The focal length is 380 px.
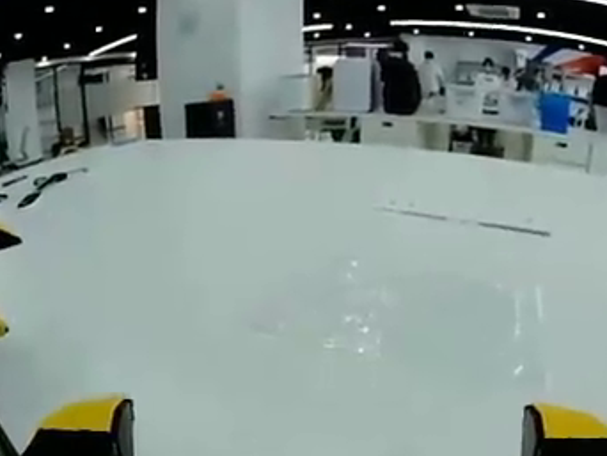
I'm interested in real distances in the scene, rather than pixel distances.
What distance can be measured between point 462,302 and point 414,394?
143 mm

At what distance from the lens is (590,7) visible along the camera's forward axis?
3.661 meters

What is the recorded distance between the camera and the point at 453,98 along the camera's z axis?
84.46 inches

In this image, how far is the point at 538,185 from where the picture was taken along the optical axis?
78.8 centimetres

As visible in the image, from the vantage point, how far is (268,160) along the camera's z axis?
1.062m

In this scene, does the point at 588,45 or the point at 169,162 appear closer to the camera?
the point at 169,162

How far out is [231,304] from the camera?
37.0 cm

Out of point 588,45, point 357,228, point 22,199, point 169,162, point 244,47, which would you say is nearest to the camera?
point 357,228

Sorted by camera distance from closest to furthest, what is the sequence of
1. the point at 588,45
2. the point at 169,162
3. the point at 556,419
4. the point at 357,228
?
the point at 556,419 → the point at 357,228 → the point at 169,162 → the point at 588,45

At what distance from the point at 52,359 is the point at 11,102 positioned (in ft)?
22.205

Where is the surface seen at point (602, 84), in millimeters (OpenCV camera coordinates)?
(2781, -1368, 2515)

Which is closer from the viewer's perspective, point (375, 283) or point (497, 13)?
point (375, 283)

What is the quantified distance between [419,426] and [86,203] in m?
0.798

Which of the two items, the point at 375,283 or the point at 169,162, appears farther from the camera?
the point at 169,162

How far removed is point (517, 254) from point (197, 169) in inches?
32.44

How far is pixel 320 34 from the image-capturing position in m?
5.472

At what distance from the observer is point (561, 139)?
72.24 inches

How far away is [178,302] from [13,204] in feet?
2.531

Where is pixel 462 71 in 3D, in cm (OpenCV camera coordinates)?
(250.4, -250.6, 526.0)

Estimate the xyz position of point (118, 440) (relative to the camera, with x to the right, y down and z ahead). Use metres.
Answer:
(-0.048, 0.054, 0.076)

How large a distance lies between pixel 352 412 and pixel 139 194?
0.703 meters

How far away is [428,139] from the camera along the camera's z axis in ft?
8.504

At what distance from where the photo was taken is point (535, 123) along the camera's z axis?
6.788 ft
